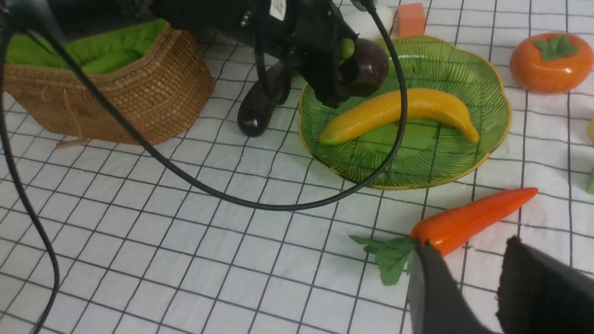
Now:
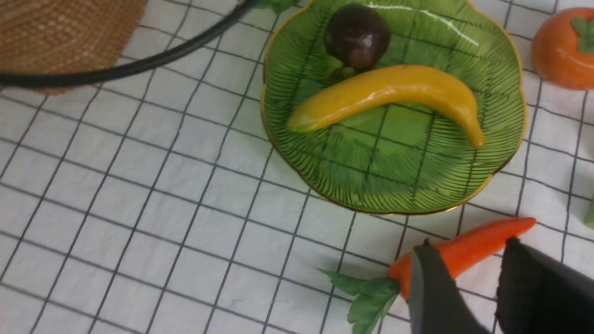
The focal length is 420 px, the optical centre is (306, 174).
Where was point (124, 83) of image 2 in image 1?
[201, 133]
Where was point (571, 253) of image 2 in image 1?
[578, 216]
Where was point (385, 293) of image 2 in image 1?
[408, 246]
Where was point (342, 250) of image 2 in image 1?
[373, 228]
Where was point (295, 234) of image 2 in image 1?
[333, 219]
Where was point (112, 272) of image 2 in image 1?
[192, 255]
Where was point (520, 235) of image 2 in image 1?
[526, 204]
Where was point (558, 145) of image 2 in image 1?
[551, 136]
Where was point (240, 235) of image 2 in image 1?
[289, 223]
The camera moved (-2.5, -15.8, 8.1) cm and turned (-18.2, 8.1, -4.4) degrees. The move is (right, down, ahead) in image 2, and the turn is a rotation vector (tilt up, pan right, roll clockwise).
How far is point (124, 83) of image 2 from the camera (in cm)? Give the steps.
Match in image 1: (201, 133)
Lens distortion: small
Corrected for the turn = (201, 133) rotated by (18.2, -8.1, 4.4) degrees = (131, -29)
Parallax in y = -29 - 83 = -112 px
Pixels from centre = -29 - 174 = -203 px
Depth = (focal length × move down - pixels from centre × move ahead) / parallax = (420 × (-15.8) - (-203) × 8.1) / (-112) = (-6636 - (-1644.3)) / (-112) = -4991.7 / (-112) = 44.6 cm
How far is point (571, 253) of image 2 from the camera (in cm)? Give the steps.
Match in image 1: (578, 216)
Lens distortion: small
Corrected for the turn = (578, 216) rotated by (18.2, -8.1, 4.4) degrees = (504, 100)
Parallax in y = 100 - 253 = -153 px
Pixels from centre = 100 - 174 = -74 px
Depth = (focal length × move down - pixels from centre × move ahead) / parallax = (420 × (-15.8) - (-74) × 8.1) / (-153) = (-6636 - (-599.4)) / (-153) = -6036.6 / (-153) = 39.5 cm
